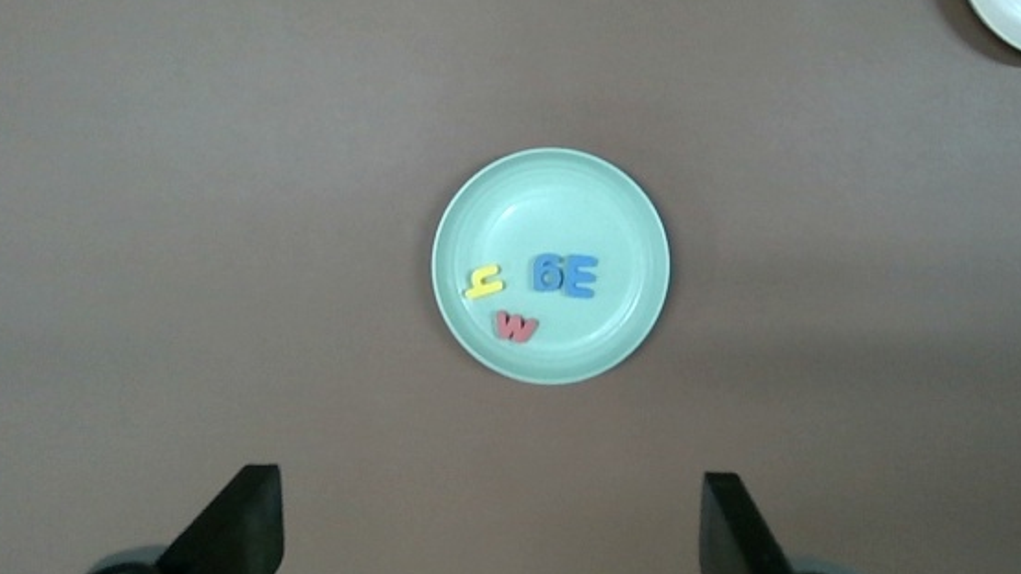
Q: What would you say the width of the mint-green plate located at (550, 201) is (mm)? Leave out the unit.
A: 199
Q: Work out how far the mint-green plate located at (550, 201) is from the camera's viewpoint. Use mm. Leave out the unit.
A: 618
